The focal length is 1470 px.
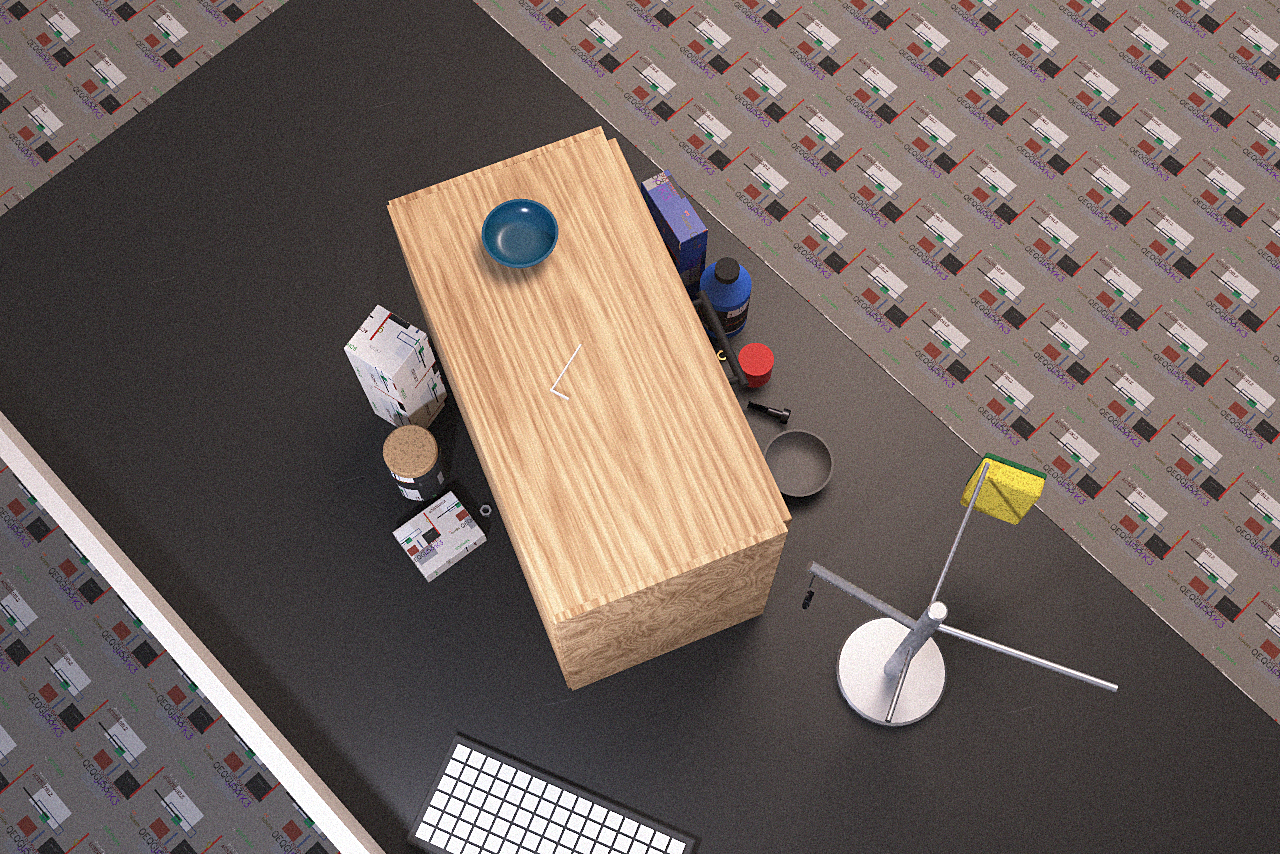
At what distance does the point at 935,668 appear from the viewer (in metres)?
1.715

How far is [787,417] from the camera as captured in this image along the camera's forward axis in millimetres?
1822

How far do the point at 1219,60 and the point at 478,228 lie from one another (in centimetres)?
189.1

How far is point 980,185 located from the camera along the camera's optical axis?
274.8cm

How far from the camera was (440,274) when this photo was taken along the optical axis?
1.532 meters

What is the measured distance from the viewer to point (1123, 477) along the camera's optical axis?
2.544 m

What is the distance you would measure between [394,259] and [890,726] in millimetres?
861

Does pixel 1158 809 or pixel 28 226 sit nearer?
pixel 1158 809

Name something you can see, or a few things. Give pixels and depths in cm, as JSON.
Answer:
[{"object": "bolt", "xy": [772, 412], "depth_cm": 183.0}, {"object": "bottle", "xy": [726, 295], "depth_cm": 178.3}]

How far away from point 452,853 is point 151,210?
3.058 feet

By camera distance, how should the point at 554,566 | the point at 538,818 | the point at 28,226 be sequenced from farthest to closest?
1. the point at 28,226
2. the point at 538,818
3. the point at 554,566

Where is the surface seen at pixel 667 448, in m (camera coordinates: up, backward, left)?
(-0.021, -1.463, -0.027)

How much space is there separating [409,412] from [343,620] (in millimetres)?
260

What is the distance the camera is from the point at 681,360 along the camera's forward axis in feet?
4.910

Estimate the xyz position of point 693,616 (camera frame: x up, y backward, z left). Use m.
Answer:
(-0.208, -1.615, -0.059)

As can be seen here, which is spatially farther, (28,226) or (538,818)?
(28,226)

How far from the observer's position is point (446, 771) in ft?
5.492

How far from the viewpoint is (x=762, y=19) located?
2881mm
